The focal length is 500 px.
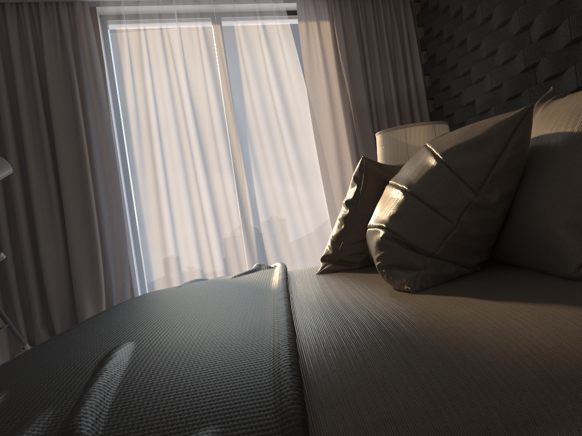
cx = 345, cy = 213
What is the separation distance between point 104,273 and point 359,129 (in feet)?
7.10

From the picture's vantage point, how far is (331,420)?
0.63 metres

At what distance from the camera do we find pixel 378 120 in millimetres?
4077

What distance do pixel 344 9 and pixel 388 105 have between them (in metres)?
0.84

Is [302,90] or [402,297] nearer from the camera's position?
[402,297]

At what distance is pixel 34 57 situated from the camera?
3.35m

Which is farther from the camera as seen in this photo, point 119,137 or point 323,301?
point 119,137

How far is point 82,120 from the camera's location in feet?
11.1

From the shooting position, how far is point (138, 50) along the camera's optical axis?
3577 mm

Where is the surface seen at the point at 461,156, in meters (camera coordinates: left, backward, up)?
(-0.28, -1.22, 0.14)

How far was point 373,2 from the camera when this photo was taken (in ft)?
13.5

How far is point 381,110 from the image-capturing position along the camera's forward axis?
161 inches

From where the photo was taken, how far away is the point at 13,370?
0.94m

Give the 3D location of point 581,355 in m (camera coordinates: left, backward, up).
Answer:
(-0.33, -0.70, -0.20)

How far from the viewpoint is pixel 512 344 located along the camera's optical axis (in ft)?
2.47

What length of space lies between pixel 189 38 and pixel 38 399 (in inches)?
134

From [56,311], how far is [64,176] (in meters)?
0.88

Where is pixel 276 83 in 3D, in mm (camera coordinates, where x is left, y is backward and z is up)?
(542, -3908, 1016)

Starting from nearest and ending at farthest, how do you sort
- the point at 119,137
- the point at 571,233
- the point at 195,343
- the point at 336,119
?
the point at 195,343
the point at 571,233
the point at 119,137
the point at 336,119

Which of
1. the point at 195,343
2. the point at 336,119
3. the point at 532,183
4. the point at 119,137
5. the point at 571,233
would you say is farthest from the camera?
the point at 336,119

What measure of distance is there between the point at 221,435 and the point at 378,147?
2.44 meters

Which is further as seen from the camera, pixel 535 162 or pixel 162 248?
pixel 162 248

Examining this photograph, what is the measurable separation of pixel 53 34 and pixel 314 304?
3265 millimetres
